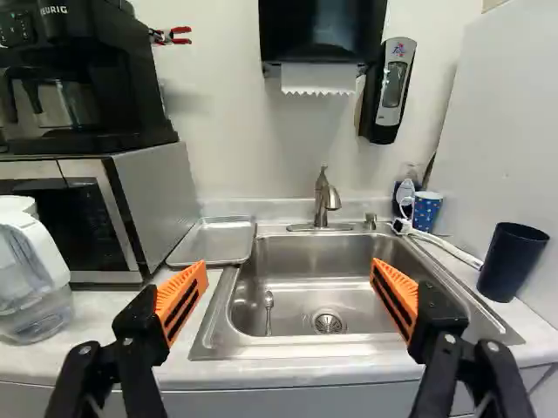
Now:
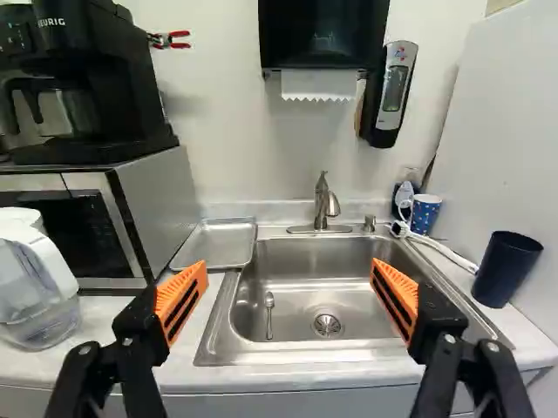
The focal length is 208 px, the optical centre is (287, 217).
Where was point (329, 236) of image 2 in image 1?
[329, 234]
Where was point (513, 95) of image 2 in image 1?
[512, 88]
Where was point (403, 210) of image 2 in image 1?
[404, 207]
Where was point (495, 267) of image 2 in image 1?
[500, 260]
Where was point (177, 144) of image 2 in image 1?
[176, 140]
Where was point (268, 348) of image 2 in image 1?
[267, 343]
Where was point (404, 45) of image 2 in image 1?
[403, 42]
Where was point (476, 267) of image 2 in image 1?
[480, 262]
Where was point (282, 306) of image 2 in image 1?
[282, 306]
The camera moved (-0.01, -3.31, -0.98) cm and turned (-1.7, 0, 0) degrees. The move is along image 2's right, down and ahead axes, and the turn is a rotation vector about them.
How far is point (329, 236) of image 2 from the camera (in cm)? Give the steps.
Match in image 1: (329, 234)
Lens distortion: small
Without the rotation = (329, 234) rotated by (1.7, 0, 0) degrees = (329, 228)
Parallax in y = 228 - 236 = -8 px, too small to triangulate
Depth: about 79.3 cm
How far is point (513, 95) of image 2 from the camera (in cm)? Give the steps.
Match in image 1: (512, 88)
Lens distortion: too large to triangulate
Depth: about 48.3 cm
